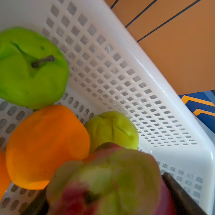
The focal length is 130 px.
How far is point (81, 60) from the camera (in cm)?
14.6
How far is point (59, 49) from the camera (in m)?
0.13
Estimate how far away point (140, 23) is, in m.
0.22
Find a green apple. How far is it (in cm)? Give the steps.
Location: (25, 67)
Edges: (9, 102), (44, 36)
Span in the image = √((44 − 9)² + (102 − 36)²) = 75 px
Real span ≈ 6.2 cm
Distance from the camera = focal length × real span ÷ span in the image = 130 × 6.2 ÷ 75 = 10.7 cm
